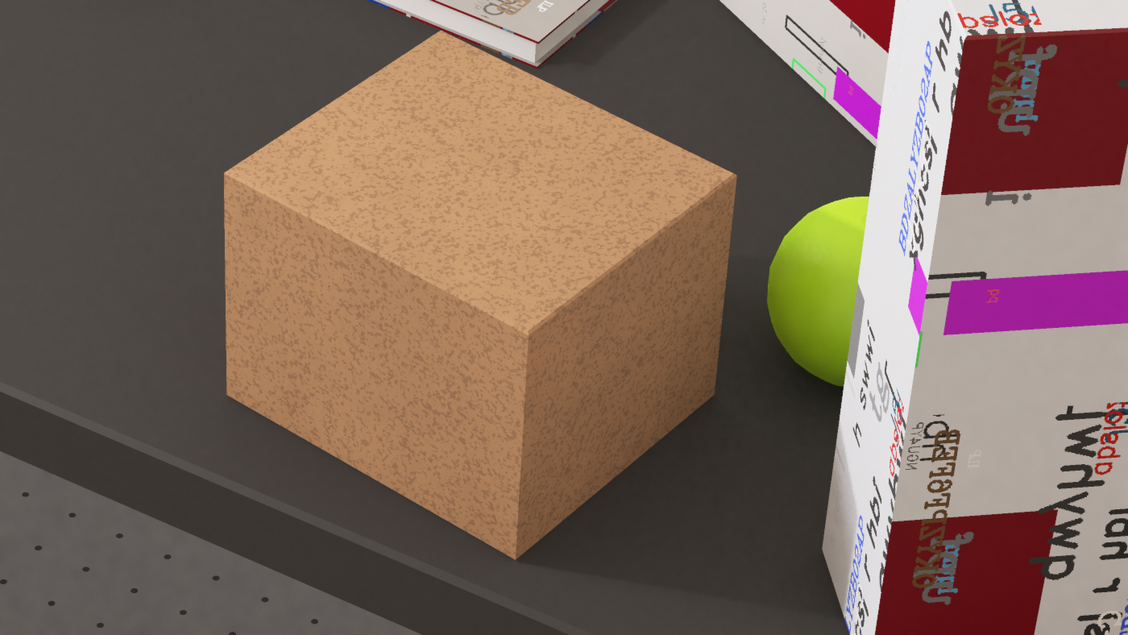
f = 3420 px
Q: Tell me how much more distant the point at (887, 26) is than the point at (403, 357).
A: around 161mm
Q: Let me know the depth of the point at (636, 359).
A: around 1045mm
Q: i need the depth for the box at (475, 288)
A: around 996mm
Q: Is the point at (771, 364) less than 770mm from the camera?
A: no
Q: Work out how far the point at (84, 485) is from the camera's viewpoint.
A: around 1094mm
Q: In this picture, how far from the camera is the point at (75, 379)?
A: around 1093mm
